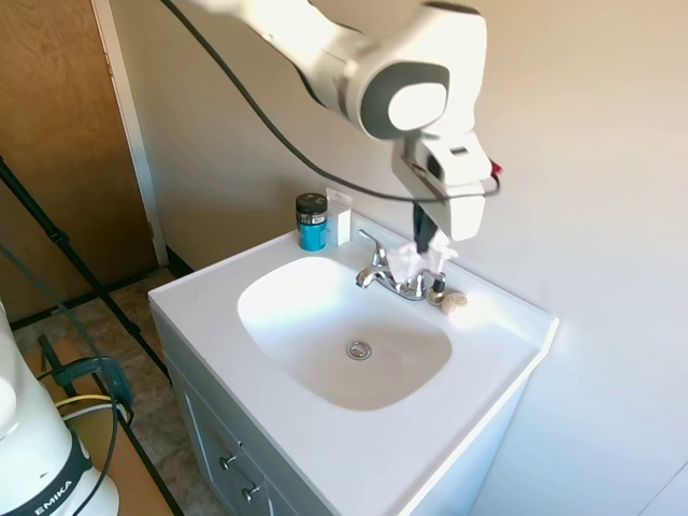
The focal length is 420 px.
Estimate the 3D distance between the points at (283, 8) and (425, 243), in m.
0.374
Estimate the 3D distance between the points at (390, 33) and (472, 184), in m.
0.192
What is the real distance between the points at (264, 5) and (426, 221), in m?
0.342
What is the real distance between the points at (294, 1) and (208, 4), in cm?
13.7
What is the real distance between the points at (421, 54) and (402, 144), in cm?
13.8
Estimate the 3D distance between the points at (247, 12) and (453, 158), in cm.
26.7
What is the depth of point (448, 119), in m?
0.494
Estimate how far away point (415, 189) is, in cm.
60.4
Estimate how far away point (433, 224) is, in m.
0.624
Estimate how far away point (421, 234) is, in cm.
63.5
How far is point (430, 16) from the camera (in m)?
0.428
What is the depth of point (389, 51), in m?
0.419
